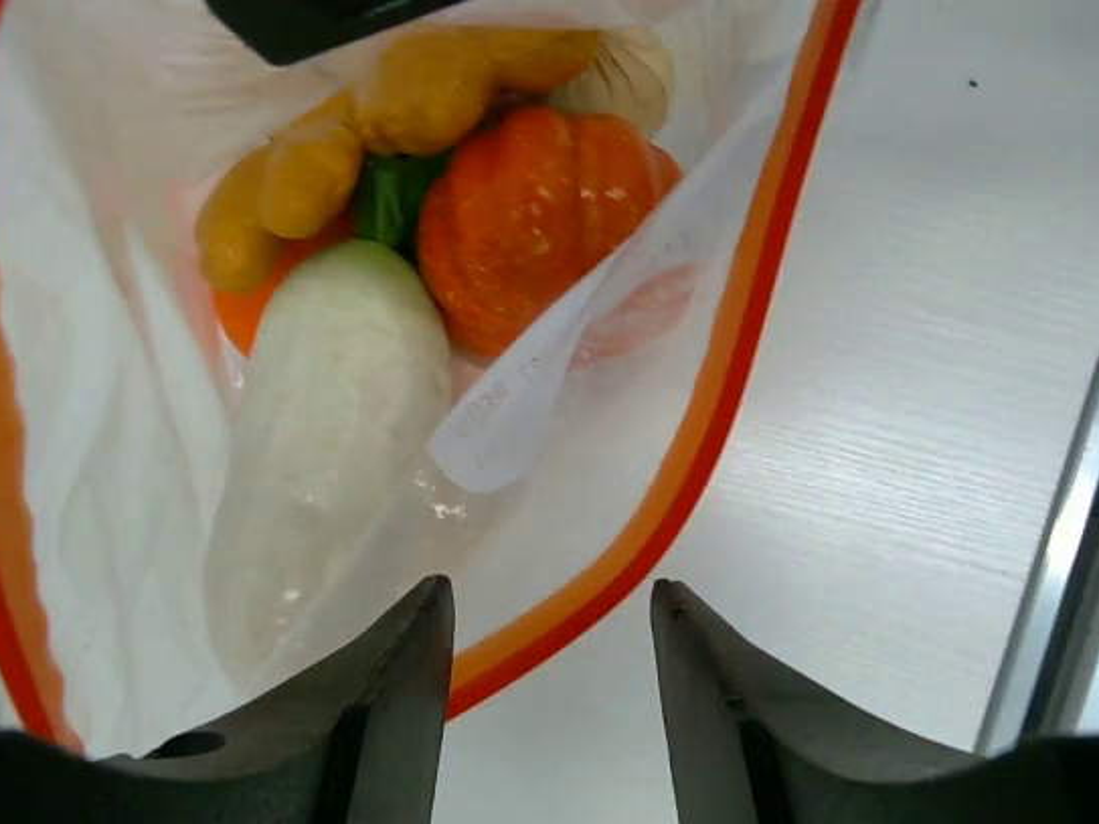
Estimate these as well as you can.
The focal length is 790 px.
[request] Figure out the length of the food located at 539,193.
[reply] 73 mm
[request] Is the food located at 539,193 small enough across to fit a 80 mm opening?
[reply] yes
